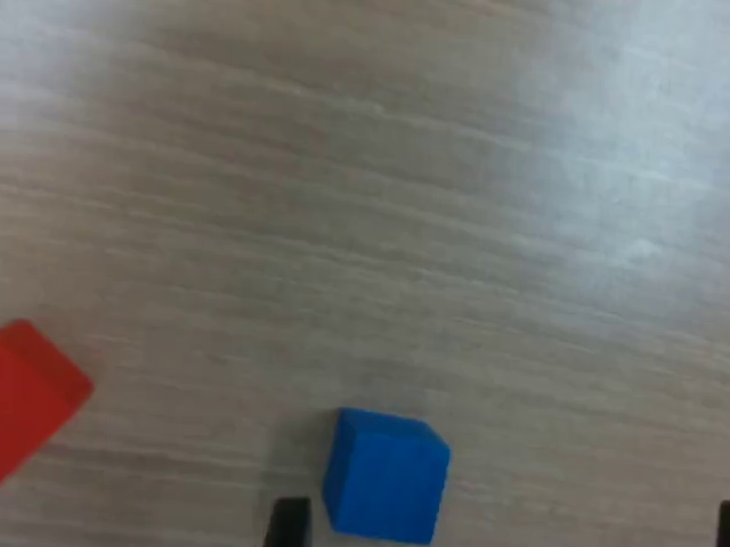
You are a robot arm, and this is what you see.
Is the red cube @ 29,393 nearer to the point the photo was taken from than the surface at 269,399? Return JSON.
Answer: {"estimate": true}
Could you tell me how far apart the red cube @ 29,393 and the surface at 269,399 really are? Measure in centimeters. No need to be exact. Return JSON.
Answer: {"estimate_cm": 6}
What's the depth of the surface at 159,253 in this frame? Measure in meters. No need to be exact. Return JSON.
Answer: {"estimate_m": 0.18}
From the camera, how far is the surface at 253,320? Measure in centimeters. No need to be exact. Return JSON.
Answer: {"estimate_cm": 19}
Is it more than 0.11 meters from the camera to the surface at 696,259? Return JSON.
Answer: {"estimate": true}
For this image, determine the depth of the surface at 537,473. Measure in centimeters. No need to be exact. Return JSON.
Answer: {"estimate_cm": 21}
